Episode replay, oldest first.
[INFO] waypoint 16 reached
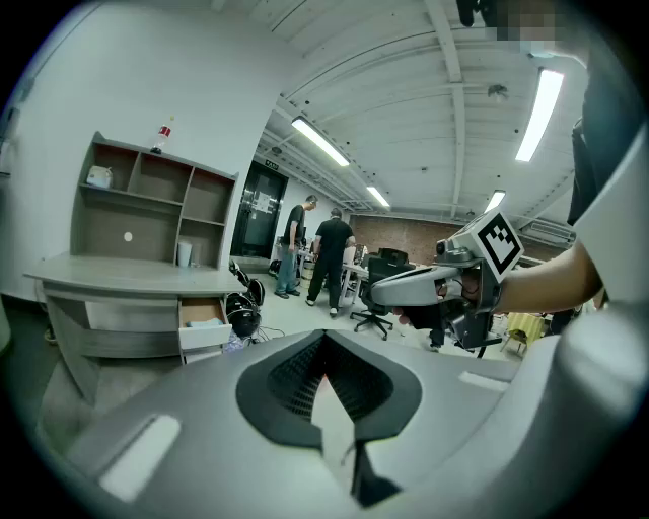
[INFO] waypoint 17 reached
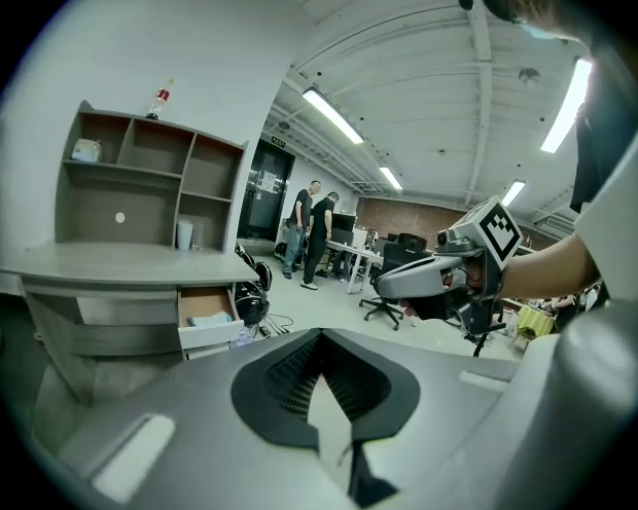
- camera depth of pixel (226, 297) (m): 0.6
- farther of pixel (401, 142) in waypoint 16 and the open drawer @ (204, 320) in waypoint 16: pixel (401, 142) in waypoint 16
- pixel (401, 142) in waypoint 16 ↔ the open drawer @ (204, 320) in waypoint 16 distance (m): 3.2
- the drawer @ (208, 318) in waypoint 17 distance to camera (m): 0.4
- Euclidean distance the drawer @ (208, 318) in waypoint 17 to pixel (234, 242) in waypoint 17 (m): 0.6
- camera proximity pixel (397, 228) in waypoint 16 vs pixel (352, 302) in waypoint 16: pixel (352, 302) in waypoint 16
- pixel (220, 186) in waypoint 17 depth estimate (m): 0.7
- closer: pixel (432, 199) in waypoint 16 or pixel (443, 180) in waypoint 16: pixel (443, 180) in waypoint 16
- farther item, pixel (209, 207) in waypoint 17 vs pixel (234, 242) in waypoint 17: pixel (234, 242) in waypoint 17
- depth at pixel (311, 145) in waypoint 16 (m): 2.7
